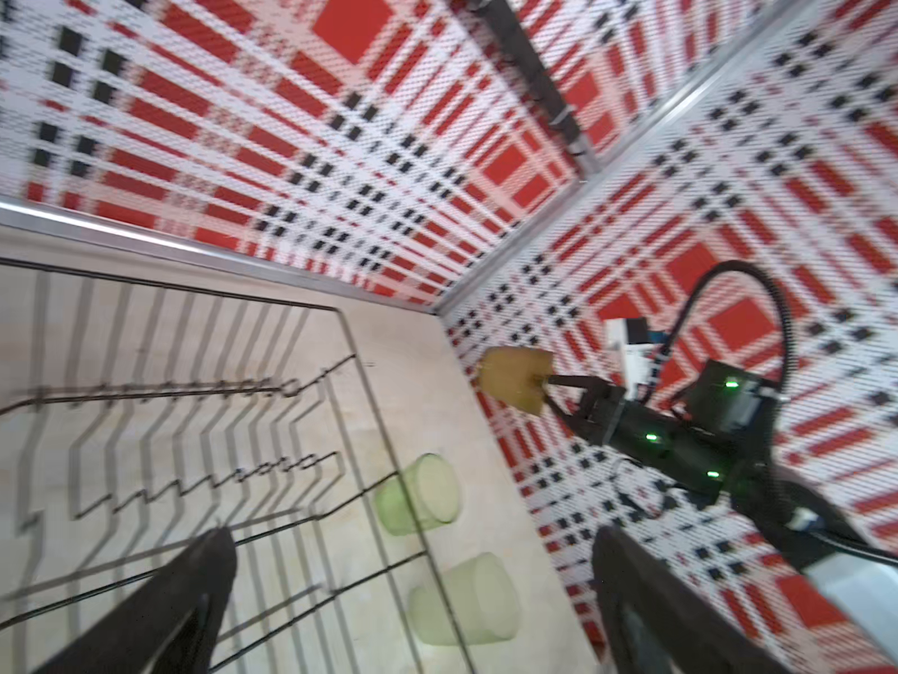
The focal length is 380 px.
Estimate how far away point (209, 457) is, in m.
0.396
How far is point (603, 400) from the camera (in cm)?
41.5
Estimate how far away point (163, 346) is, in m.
0.427
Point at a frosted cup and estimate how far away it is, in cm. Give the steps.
Position in the image: (429, 478)
Edges: (375, 507), (457, 482)
Size in the image = sqrt((457 - 375)**2 + (507 - 482)**2) = 86 px
True size ~ 11.3 cm
Depth = focal length * true size / size in the image = 380 * 11.3 / 86 = 49.9 cm
